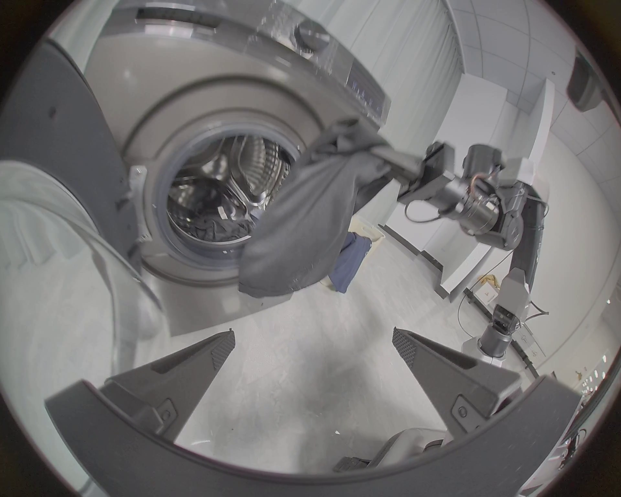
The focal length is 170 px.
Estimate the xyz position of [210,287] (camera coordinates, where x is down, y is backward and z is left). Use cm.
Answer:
(10.2, -38.6, 25.7)

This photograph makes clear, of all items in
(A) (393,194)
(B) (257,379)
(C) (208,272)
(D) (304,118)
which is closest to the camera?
(D) (304,118)

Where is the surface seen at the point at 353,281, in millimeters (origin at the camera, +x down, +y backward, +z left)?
(222, -1071, -282)

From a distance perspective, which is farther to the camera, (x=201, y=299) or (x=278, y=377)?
(x=278, y=377)

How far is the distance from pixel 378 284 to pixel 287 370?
91.3cm

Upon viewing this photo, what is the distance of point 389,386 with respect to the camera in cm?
54.8

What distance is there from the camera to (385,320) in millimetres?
888

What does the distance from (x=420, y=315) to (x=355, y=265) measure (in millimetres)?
793

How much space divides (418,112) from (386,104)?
1567 mm

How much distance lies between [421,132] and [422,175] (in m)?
2.100

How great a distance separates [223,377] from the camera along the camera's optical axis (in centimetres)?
39.4

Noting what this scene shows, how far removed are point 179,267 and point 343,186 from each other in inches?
14.04

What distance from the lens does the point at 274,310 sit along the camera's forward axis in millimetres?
674

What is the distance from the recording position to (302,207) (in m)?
0.191

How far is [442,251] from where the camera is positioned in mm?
2123

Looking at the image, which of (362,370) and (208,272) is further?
(362,370)

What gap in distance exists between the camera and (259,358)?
1.613 feet

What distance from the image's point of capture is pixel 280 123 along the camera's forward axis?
249 millimetres

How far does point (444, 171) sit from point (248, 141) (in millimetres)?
562

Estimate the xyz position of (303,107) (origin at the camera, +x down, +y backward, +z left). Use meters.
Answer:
(-0.249, -0.243, 0.011)

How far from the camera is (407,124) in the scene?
48.39 inches

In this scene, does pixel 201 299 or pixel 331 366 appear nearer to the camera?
pixel 201 299

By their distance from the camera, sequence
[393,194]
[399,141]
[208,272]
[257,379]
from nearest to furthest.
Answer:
1. [208,272]
2. [257,379]
3. [399,141]
4. [393,194]
